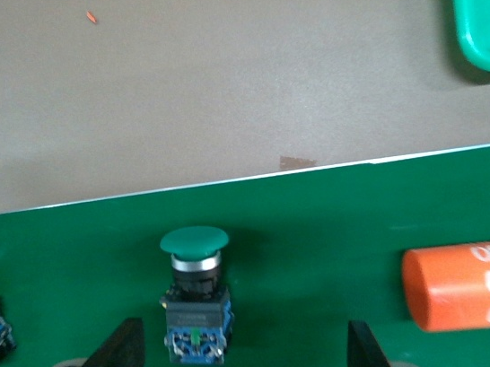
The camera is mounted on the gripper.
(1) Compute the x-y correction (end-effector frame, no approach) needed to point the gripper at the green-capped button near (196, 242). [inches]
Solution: 1.3 in left and 1.3 in up, then it's aligned.
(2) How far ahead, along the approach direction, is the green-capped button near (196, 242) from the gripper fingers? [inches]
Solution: Approx. 1.6 in.
